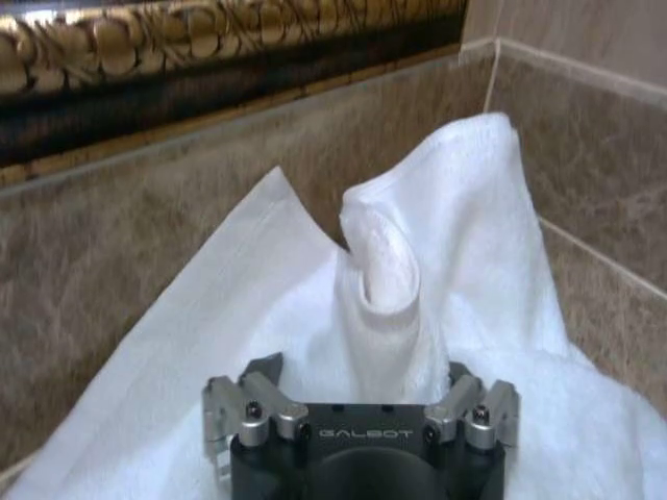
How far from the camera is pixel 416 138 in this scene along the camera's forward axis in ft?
0.995

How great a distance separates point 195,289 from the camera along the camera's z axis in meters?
0.206

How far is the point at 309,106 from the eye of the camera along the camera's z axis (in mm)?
220

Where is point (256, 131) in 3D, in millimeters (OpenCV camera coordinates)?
(-49, -53, 203)

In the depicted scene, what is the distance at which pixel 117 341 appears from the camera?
191 mm

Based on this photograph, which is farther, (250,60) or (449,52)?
(449,52)

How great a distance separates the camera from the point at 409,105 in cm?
28.2

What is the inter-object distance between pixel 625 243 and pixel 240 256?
0.333 metres

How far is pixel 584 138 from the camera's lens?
0.309m

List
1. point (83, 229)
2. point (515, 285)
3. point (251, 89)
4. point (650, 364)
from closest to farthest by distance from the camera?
point (83, 229)
point (251, 89)
point (515, 285)
point (650, 364)

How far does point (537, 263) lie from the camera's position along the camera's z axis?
221 millimetres

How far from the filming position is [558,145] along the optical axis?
0.326 m

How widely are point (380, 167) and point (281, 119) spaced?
0.104m

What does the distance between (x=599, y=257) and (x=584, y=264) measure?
1.5 cm

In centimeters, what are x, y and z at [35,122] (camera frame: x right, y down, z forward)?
(-12.2, -3.9, 13.6)

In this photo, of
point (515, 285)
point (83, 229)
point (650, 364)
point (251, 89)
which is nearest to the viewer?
point (83, 229)

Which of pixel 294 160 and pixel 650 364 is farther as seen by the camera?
pixel 650 364

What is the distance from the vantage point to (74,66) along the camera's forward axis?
0.134 metres

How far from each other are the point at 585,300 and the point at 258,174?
28.7 centimetres

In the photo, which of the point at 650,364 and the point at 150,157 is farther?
the point at 650,364

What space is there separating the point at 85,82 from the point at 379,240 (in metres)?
0.147

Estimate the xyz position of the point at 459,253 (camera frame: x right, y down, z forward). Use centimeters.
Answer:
(7.7, 0.1, 21.8)

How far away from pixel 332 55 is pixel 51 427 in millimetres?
226
